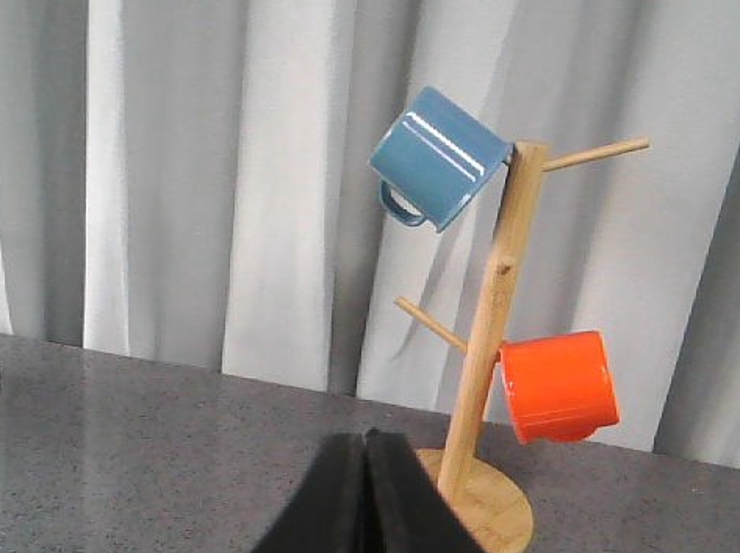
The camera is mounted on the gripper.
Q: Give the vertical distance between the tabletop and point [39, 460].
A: Around 0.000 m.
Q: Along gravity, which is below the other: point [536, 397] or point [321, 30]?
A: Point [536, 397].
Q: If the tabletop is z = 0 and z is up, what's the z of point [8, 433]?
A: Around 0.000 m.
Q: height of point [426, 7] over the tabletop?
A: Around 0.350 m.
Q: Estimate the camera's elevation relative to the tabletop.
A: Around 0.378 m.
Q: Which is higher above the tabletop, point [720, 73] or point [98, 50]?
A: Point [720, 73].
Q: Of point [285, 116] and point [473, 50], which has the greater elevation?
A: Point [473, 50].
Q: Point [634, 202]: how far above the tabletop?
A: Around 0.231 m.
